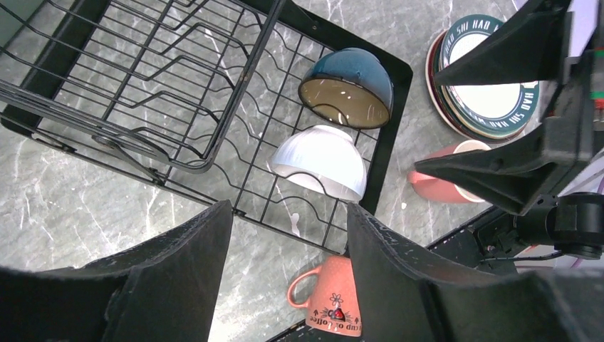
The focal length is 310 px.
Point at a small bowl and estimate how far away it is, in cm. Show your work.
Position in the image: (345, 89)
Opposite edges: (298, 88), (392, 88)
Size in pixels = 392 - 298 = 94 px
Physical size ≈ 11.5 cm
Distance = focal length × physical size / size in pixels = 310 × 11.5 / 94 = 37.9 cm
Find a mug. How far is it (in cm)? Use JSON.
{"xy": [332, 304], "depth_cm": 36.5}
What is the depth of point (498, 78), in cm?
24.7
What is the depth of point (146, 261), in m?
0.076
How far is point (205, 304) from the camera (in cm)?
11.0
